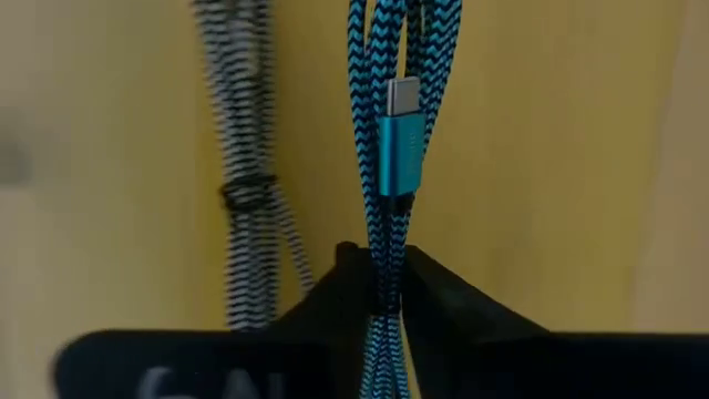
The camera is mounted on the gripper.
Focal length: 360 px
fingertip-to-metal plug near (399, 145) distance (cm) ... 4.5
